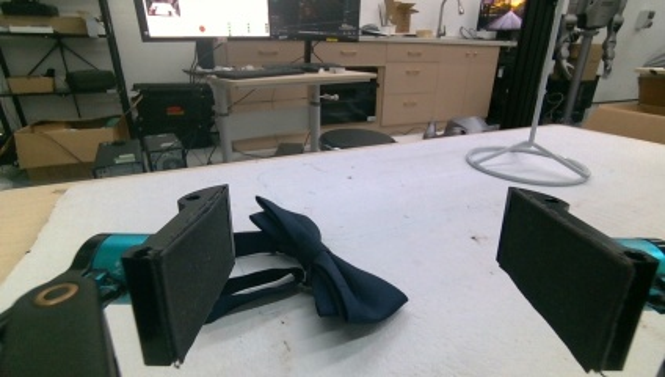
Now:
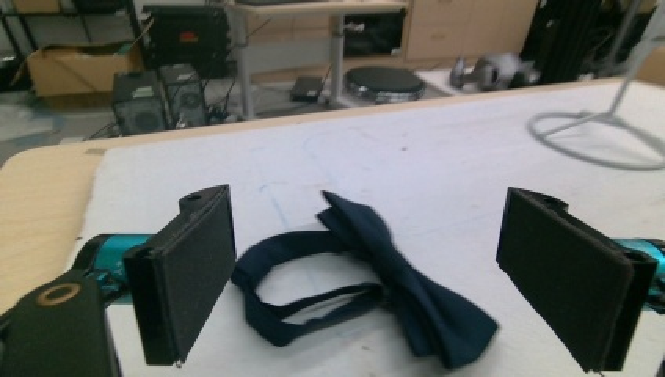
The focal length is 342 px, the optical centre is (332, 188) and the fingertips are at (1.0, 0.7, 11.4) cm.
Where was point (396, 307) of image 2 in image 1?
[311, 283]
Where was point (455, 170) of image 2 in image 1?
[393, 191]
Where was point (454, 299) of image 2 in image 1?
[364, 275]
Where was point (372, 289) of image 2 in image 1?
[294, 274]
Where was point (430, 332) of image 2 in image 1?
[335, 295]
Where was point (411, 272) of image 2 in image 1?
[328, 255]
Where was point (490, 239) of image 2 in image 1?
[415, 239]
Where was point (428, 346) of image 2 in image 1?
[333, 308]
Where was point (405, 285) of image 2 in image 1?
[319, 263]
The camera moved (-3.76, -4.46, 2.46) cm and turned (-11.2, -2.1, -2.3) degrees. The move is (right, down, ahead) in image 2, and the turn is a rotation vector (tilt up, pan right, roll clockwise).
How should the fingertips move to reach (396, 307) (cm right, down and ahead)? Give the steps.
Same point in image 1: (311, 283)
Lens distortion: small
Corrected for the turn = (311, 283) rotated by (11.2, 2.1, 2.3) degrees = (322, 213)
Parallax in y = 213 − 307 = -94 px
Pixels from centre = 213 − 188 = 25 px
Depth = (focal length × move down − pixels from centre × move ahead) / parallax = (342 × (-4.46) − 25 × 2.46) / (-94) = (-1525.32 − 61.5) / (-94) = -1586.82 / (-94) = 16.9 cm
Right of the camera = (x − centre x) × depth / focal length = (396 − 332) × 16.9 / 342 = 3.2 cm
Down from the camera = (y − centre y) × depth / focal length = (307 − 188) × 16.9 / 342 = 5.9 cm
From the fingertips = (right, down, depth) − fingertips = (3.2, 5.9, 16.9) − (1.0, 0.7, 11.4) = (2.2, 5.2, 5.5) cm
Between the fingers? no
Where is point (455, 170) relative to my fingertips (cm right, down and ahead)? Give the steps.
Same point in image 1: (393, 191)
Lens distortion: small
Corrected for the turn = (393, 191) rotated by (11.2, 2.1, 2.3) degrees = (408, 126)
Parallax in x = 408 − 455 = -47 px
Pixels from centre = 408 − 332 = 76 px
Depth = (focal length × move right − pixels from centre × move ahead) / parallax = (342 × (-3.76) − 76 × 2.46) / (-47) = (-1285.92 − 186.96) / (-47) = -1472.88 / (-47) = 31.3 cm
Right of the camera = (x − centre x) × depth / focal length = (455 − 332) × 31.3 / 342 = 11.3 cm
Down from the camera = (y − centre y) × depth / focal length = (170 − 188) × 31.3 / 342 = -1.6 cm
From the fingertips = (right, down, depth) − fingertips = (11.3, -1.6, 31.3) − (1.0, 0.7, 11.4) = (10.3, -2.3, 19.9) cm
Between the fingers? no
